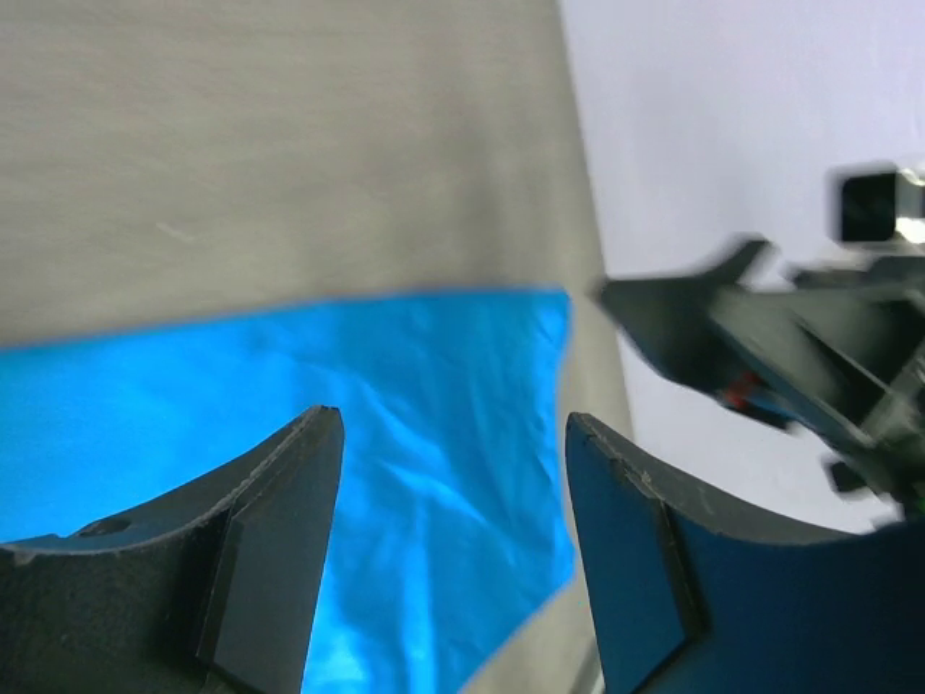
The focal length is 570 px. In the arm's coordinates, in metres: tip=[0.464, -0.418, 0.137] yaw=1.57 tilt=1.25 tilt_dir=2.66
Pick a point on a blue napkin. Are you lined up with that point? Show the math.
Blue napkin: pixel (451, 545)
Spot straight below the gripper: (206, 420)
Offset right in the image ≈ 0.164 m
Offset up in the image ≈ -0.075 m
Image right, in the arm's axes = (cos(yaw), sin(yaw)) = (cos(1.57), sin(1.57)) = (0.001, 1.000)
Image up, in the arm's axes = (-sin(yaw), cos(yaw)) = (-1.000, 0.001)
Move = offset right × image right + offset up × image up = 0.164 × (0.001, 1.000) + (-0.075) × (-1.000, 0.001) = (0.075, 0.164) m
Target = tip + move = (0.464, -0.418) + (0.075, 0.164) = (0.539, -0.254) m
Length of the move = √(0.075² + 0.164²) = 0.180 m
Lined up (within 0.02 m)? 0.180 ≥ 0.02, so no
